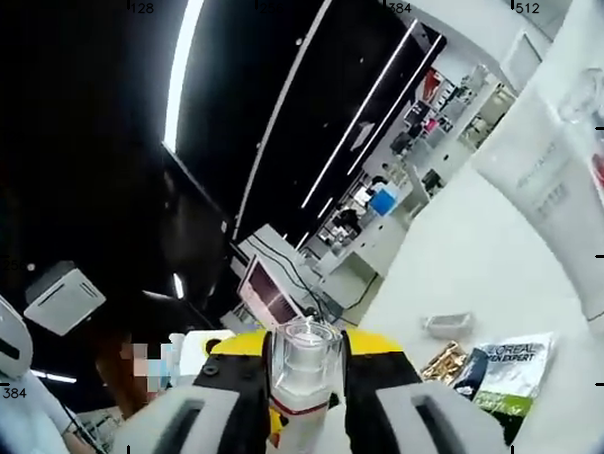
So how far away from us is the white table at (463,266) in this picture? Looks like 0.37 m.
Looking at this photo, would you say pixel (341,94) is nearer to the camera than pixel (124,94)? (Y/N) N
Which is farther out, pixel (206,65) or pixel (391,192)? Pixel (391,192), it's more distant.
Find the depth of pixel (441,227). Roughly 0.65 m from the viewpoint.
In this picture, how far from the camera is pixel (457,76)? Its depth is about 3.49 m.
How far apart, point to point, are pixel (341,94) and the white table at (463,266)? approx 3.99 m
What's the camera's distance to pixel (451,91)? Approximately 3.73 m.
